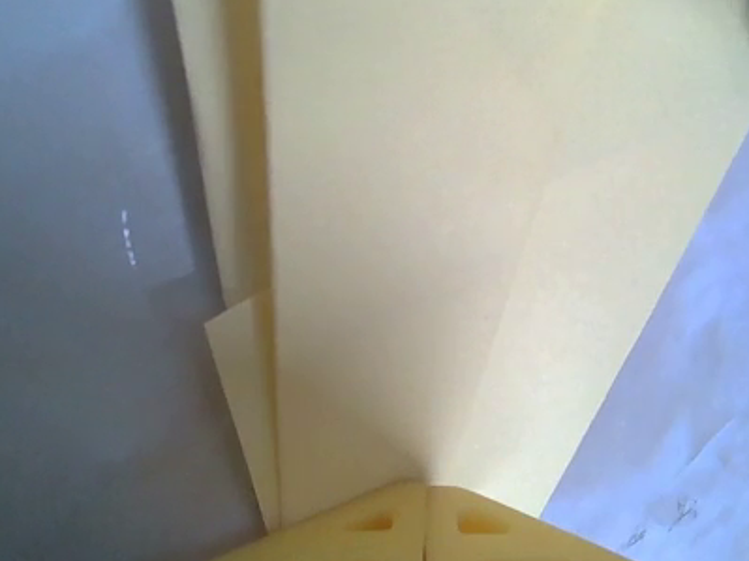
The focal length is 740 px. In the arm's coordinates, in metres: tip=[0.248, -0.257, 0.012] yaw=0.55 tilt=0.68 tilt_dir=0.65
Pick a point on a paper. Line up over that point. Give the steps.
Paper: pixel (432, 154)
Going straight down, the gripper lands at: (418, 516)
Gap right in the image ≈ 0.000 m
Gap up in the image ≈ 0.048 m
Image right, in the arm's axes = (cos(yaw), sin(yaw)) = (cos(0.55), sin(0.55)) = (0.853, 0.523)
Image up, in the arm's axes = (-sin(yaw), cos(yaw)) = (-0.523, 0.853)
Move = gap right · image right + gap up · image up = 0.000 · (0.853, 0.523) + 0.048 · (-0.523, 0.853) = (-0.025, 0.041) m
Target = tip + move = (0.248, -0.257) + (-0.025, 0.041) = (0.223, -0.216) m
Distance to move = √((-0.025)² + 0.041²) = 0.048 m
Lined up before the move (within 0.02 m)? 0.048 ≥ 0.02, so no
